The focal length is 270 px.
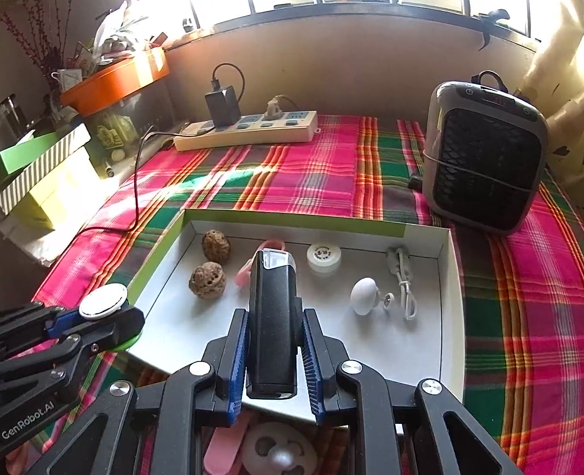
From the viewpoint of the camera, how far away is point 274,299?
11.0 centimetres

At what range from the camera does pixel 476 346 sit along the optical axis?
0.15 metres

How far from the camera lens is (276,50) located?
438 mm

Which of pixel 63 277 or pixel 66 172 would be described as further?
pixel 66 172

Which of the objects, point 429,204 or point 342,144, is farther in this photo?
point 342,144

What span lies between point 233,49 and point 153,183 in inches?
13.33

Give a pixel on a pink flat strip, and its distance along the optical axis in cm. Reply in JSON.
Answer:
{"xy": [224, 449], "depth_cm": 11.0}

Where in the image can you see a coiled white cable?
[404,284]

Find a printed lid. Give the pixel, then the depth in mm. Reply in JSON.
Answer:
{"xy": [324, 258], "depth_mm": 200}

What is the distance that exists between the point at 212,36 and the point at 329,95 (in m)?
0.29

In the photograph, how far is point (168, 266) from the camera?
0.746 feet

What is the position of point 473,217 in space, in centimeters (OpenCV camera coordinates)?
(17.0, -2.1, 20.8)

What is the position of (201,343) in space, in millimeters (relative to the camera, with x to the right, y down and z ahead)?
(-67, 80, 181)

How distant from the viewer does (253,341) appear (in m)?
0.10

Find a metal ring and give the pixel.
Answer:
(389,300)

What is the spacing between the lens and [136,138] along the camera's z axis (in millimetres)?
492

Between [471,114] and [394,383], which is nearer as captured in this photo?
[394,383]

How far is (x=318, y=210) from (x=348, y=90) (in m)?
0.33

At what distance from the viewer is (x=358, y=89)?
444 millimetres

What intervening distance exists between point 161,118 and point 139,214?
1.171 ft

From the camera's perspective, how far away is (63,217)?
1.178 ft
